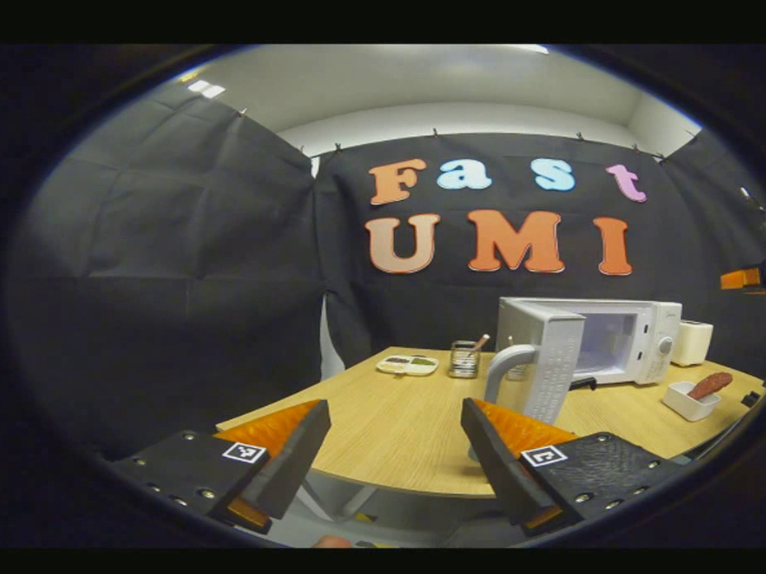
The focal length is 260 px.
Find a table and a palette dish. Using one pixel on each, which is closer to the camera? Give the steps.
Table: at (374, 420), depth: about 41.7 cm
Palette dish: at (407, 364), depth: about 74.0 cm
Comparison: 41.7 < 74.0
Closer: table
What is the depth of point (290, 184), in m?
1.08
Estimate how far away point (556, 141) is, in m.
0.79
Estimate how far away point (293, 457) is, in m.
0.08
